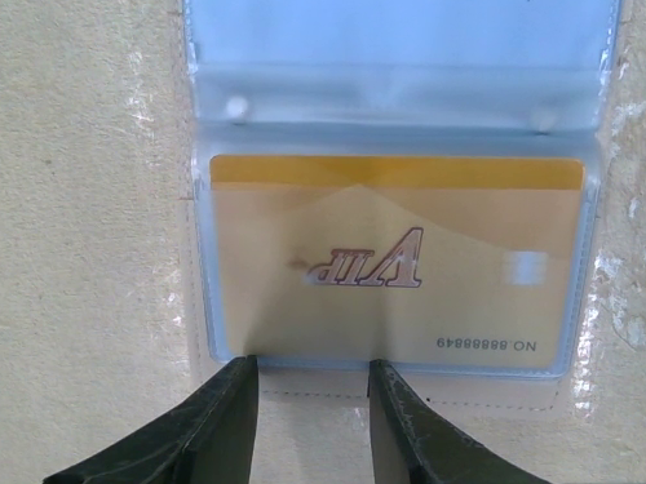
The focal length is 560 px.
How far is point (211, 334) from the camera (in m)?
0.155
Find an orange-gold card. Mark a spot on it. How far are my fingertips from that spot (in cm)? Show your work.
Where the fingertips would meet: pixel (310, 370), depth ≈ 14.8 cm
Orange-gold card: pixel (394, 256), depth ≈ 13.5 cm
Forward = object depth - fingertip depth = 13.5 - 14.8 = -1.3 cm
Right of the fingertips ≈ 2.1 cm
Down from the fingertips ≈ -3.0 cm
Straight-line distance = √(forward² + right² + down²) = √((-1.3)² + 2.1² + (-3.0)²) = 3.9 cm
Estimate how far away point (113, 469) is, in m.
0.076
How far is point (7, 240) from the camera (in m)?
0.154
